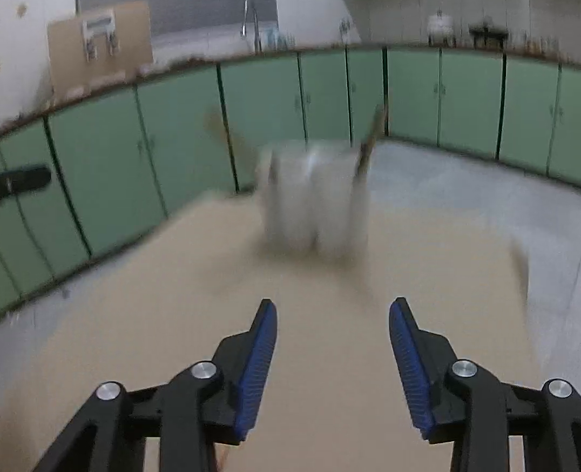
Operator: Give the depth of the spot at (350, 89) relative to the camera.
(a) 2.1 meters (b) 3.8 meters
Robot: a
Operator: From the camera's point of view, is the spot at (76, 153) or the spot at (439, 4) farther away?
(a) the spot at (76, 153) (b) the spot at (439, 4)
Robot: b
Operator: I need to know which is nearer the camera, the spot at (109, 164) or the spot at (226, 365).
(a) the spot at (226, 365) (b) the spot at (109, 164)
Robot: a
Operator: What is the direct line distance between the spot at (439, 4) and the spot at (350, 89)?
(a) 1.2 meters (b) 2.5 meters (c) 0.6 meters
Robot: a
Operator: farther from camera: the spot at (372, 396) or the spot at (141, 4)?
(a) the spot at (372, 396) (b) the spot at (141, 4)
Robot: b
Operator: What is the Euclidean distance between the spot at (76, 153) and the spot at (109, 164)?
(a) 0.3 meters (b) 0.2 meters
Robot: b
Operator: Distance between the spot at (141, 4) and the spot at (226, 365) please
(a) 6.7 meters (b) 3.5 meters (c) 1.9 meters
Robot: c
